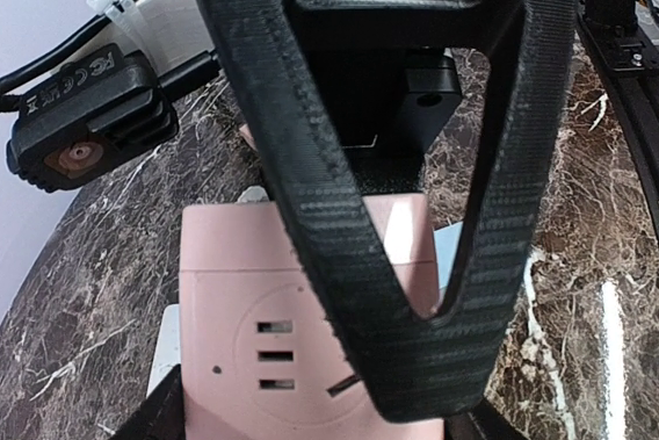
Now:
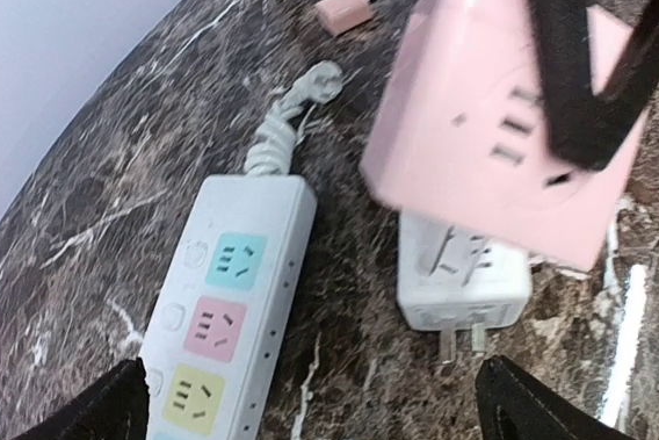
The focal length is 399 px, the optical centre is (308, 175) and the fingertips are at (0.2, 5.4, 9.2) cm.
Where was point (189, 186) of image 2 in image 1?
[153, 314]
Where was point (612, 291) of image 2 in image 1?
[537, 336]
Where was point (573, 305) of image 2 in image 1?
[503, 357]
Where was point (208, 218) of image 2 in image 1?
[173, 342]
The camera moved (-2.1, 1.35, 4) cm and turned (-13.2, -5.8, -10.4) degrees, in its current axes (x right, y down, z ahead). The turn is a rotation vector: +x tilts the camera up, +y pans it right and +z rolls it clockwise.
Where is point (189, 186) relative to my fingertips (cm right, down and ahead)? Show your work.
Match in image 1: (153, 314)
Lens distortion: too large to triangulate
Depth by eye: about 32.1 cm
Right of the camera: about -9.8 cm
Down from the camera: about 0.9 cm
From the fingertips = (right, down, depth) - fingertips = (-9.8, 0.9, 32.1) - (0.2, 5.4, 9.2) = (-10.0, -4.5, 22.9) cm
Between the fingers? no
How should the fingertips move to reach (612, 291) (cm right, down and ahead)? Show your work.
Match in image 1: (537, 336)
Lens distortion: too large to triangulate
Depth by eye: about 16.4 cm
Right of the camera: about 16.3 cm
Down from the camera: about 6.2 cm
From the fingertips = (right, down, depth) - fingertips = (16.3, 6.2, 16.4) - (0.2, 5.4, 9.2) = (16.1, 0.8, 7.2) cm
Between the fingers? no
